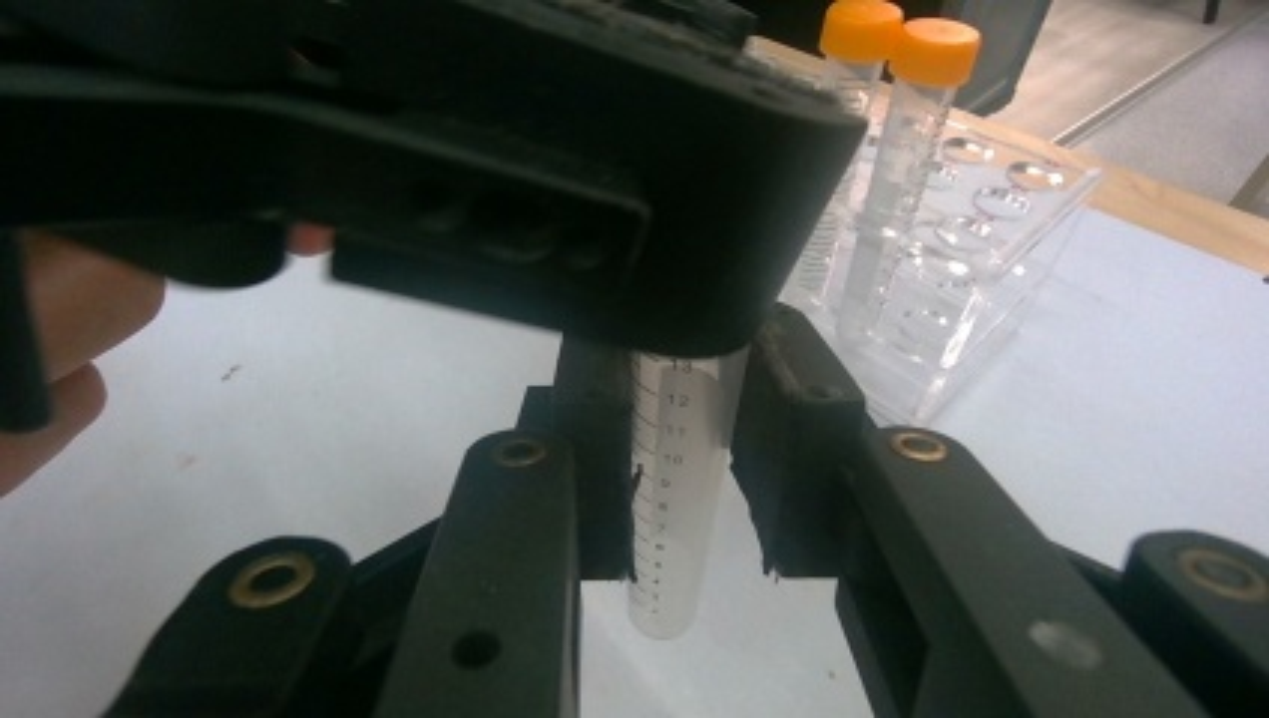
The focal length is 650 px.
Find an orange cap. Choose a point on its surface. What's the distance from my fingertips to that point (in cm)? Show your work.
Where the fingertips would meet: at (685, 396), depth ≈ 11.2 cm
Orange cap: at (935, 49), depth ≈ 16.5 cm
Ahead = object depth − fingertip depth = 16.5 − 11.2 = 5.3 cm
Right of the fingertips ≈ 6.8 cm
Down from the fingertips ≈ -8.6 cm
Total distance = √(ahead² + right² + down²) = √(5.3² + 6.8² + (-8.6)²) = 12.2 cm
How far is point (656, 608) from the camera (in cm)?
13.6
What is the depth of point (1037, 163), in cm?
22.1
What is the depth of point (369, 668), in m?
0.069
